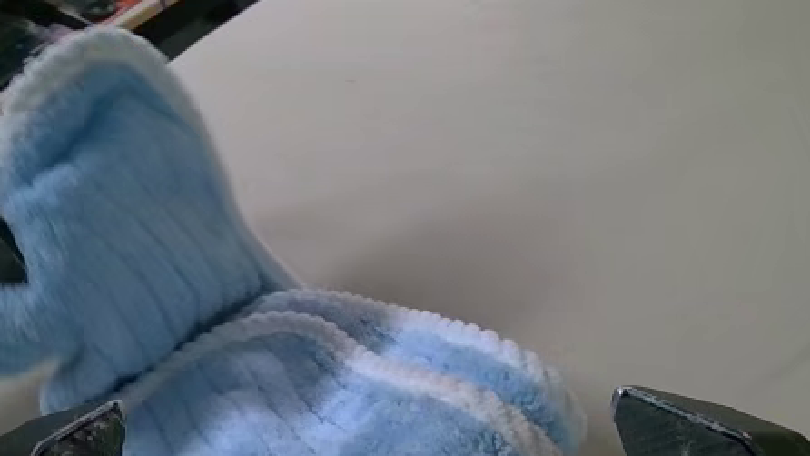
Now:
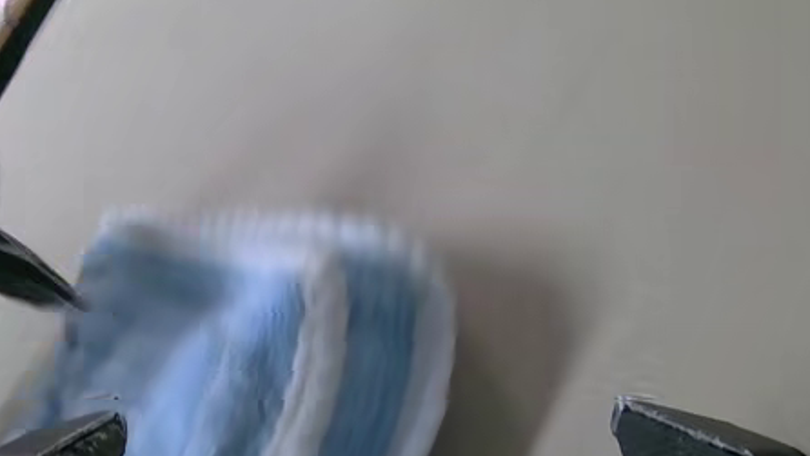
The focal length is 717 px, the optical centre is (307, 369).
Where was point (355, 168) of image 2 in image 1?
[532, 316]
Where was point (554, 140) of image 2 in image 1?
[758, 387]
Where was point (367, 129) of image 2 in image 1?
[554, 286]
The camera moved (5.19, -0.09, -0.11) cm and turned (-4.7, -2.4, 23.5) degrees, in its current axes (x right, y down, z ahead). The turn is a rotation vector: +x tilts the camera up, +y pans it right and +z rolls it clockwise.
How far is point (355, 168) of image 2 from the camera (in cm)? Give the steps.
Match in image 1: (532, 316)
Lens distortion: small
With the camera's turn undone = (532, 316) rotated by (4.7, 2.4, -23.5) degrees = (515, 163)
Disparity in x = 515 - 355 = 160 px
Pixels from centre = 515 - 307 = 208 px
Depth = (focal length * move right - pixels from centre * move ahead) / disparity = (717 * 5.19 - 208 * (-0.11)) / 160 = (3721.23 - (-22.88)) / 160 = 3744.11 / 160 = 23.4 cm
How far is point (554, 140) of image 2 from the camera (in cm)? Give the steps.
Match in image 1: (758, 387)
Lens distortion: small
With the camera's turn undone = (758, 387) rotated by (4.7, 2.4, -23.5) degrees = (762, 134)
Disparity in x = 762 - 554 = 208 px
Pixels from centre = 762 - 307 = 455 px
Depth = (focal length * move right - pixels from centre * move ahead) / disparity = (717 * 5.19 - 455 * (-0.11)) / 208 = (3721.23 - (-50.05)) / 208 = 3771.28 / 208 = 18.1 cm
